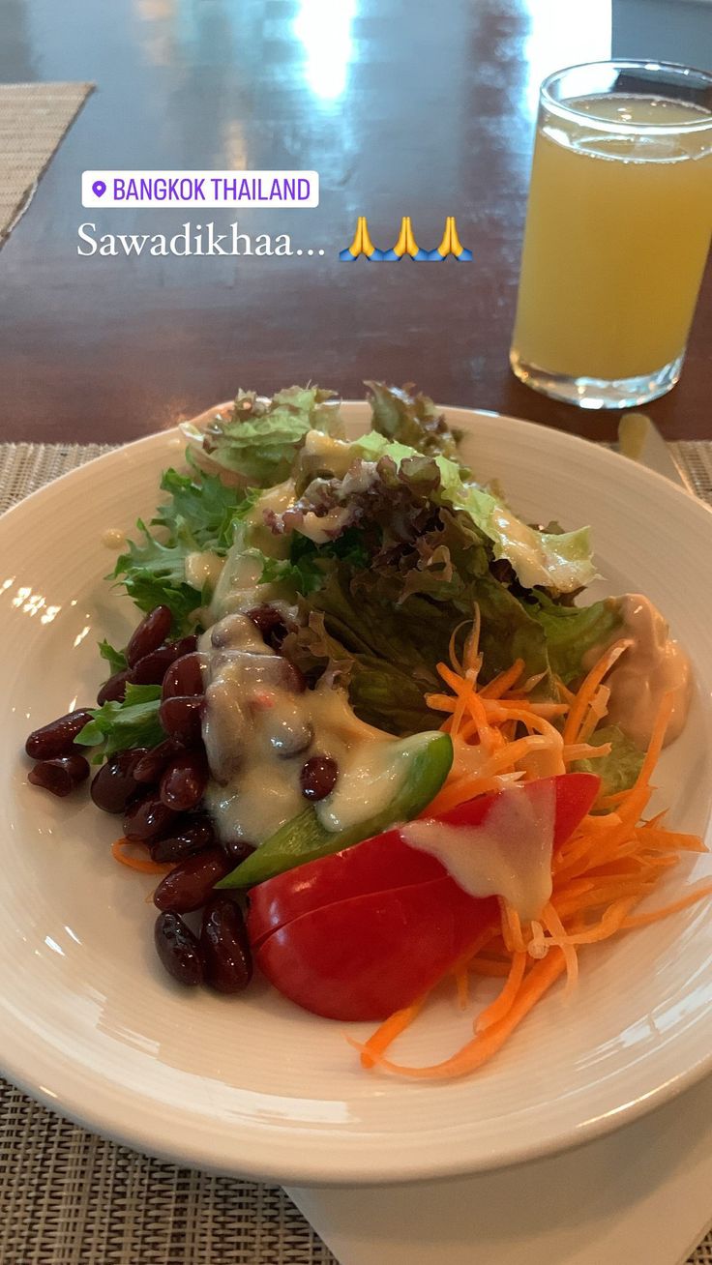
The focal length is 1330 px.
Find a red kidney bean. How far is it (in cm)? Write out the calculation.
Location: (225, 947)
Endpoints: (219, 896), (230, 992)
Span in the image = √((230 − 219)² + (992 − 896)²) = 97 px
True span ≈ 2.1 cm
Depth = focal length × true span / span in the image = 1330 × 2.1 / 97 = 28.8 cm
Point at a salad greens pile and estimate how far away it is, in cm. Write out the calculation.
Location: (370, 553)
Endpoints: (164, 473), (605, 640)
Span in the image = √((605 − 164)² + (640 − 473)²) = 472 px
True span ≈ 12.0 cm
Depth = focal length × true span / span in the image = 1330 × 12.0 / 472 = 33.8 cm
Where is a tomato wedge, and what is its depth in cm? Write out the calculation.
Location: (382, 915)
Endpoints: (268, 978), (597, 791)
Span in the image = √((597 − 268)² + (978 − 791)²) = 378 px
True span ≈ 8.0 cm
Depth = focal length × true span / span in the image = 1330 × 8.0 / 378 = 28.1 cm
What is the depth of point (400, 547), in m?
0.33
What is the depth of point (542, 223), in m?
0.44
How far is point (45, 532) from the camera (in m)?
0.37
